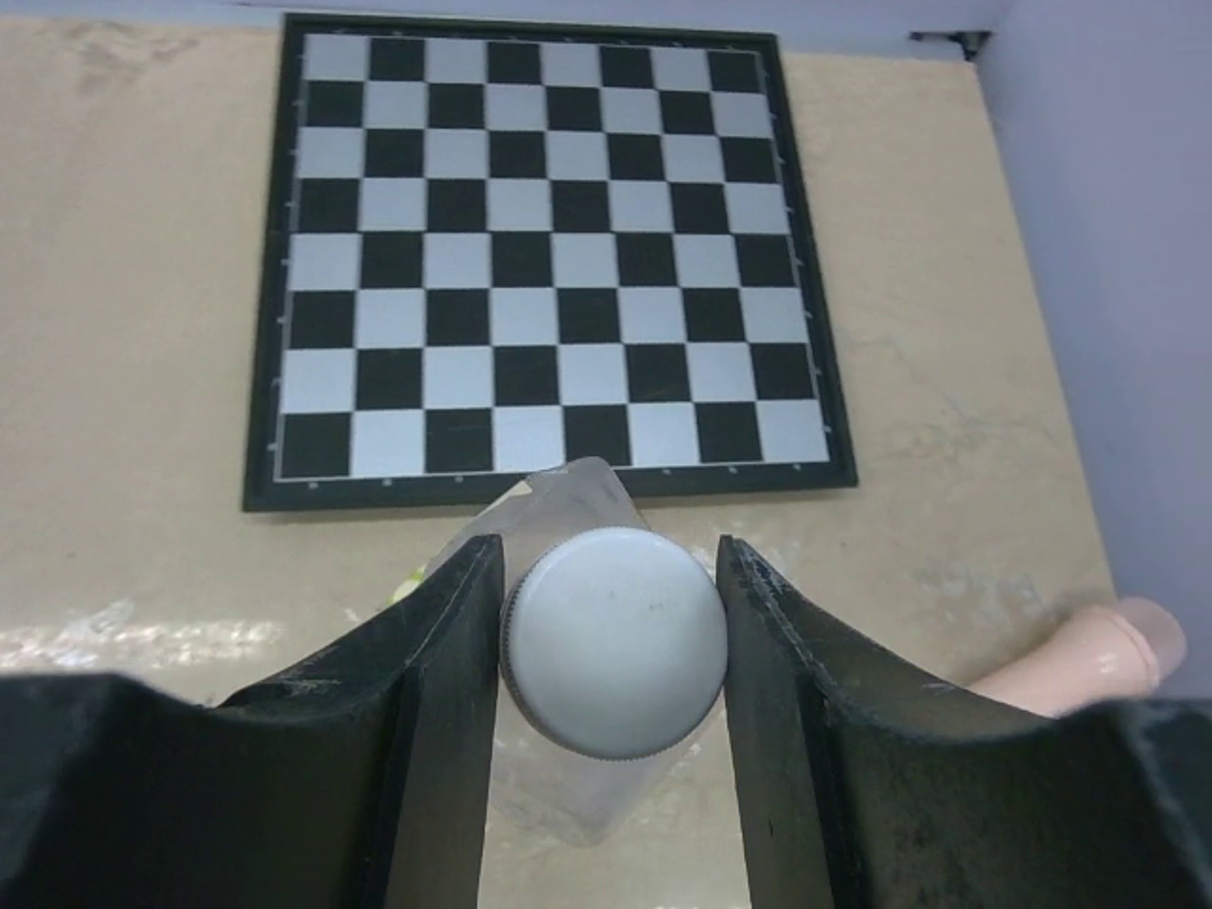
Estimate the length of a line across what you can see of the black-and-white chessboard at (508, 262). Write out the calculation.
Actual size: about 30.9 cm
Endpoints: (266, 262), (815, 262)
Size in the image = 815 - 266 = 549 px
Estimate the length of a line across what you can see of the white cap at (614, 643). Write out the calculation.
Actual size: about 3.8 cm
Endpoints: (614, 529), (614, 758)
Size in the image = 758 - 529 = 229 px
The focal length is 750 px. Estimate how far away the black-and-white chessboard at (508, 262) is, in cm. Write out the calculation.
Distance = focal length * actual size / size in the image = 750 * 30.9 / 549 = 42.2 cm
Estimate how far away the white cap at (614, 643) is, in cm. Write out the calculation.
Distance = focal length * actual size / size in the image = 750 * 3.8 / 229 = 12.4 cm
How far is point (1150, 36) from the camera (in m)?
0.421
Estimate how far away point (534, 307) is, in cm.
40.8
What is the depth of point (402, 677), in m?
0.080
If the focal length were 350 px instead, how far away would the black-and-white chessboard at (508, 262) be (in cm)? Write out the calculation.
Distance = focal length * actual size / size in the image = 350 * 30.9 / 549 = 19.7 cm
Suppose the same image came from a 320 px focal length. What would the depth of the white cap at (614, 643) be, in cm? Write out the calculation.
Distance = focal length * actual size / size in the image = 320 * 3.8 / 229 = 5.3 cm
